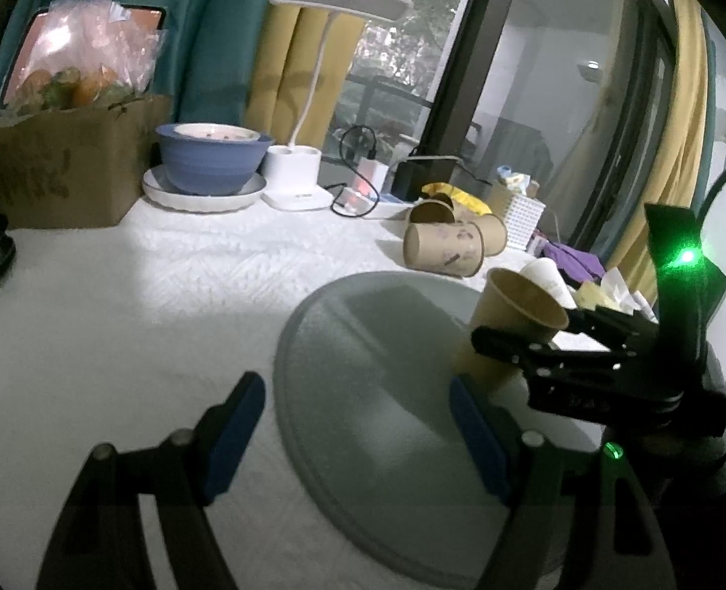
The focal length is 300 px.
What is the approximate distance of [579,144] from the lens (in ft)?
2.52

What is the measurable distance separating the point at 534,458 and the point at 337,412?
12.2cm

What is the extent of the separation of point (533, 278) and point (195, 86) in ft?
1.80

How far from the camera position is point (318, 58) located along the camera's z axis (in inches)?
11.47

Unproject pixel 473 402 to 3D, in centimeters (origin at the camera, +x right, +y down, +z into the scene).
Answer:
(3.8, 3.6, 9.3)

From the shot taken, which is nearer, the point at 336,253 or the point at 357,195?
the point at 336,253

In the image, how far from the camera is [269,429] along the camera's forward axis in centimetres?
14.4

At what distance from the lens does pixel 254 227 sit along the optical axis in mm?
327

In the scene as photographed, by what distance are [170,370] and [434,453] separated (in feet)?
0.54

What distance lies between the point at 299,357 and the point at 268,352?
0.02 metres

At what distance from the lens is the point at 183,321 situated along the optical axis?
183 millimetres

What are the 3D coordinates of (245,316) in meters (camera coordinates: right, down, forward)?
(-0.086, 0.015, 0.209)

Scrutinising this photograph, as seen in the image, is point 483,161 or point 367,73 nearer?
point 367,73

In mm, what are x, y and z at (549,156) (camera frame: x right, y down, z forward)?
(601, -444, 763)

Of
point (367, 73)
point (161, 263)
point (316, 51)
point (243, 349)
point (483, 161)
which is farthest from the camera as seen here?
point (483, 161)

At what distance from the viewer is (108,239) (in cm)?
21.8

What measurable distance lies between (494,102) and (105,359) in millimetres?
839

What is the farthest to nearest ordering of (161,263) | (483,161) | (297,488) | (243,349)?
(483,161)
(161,263)
(243,349)
(297,488)

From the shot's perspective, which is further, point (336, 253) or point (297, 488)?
point (336, 253)

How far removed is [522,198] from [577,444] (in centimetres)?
48.5

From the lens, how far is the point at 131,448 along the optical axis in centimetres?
10.2

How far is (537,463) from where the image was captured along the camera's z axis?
61 millimetres

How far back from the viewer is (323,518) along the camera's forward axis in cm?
11.3
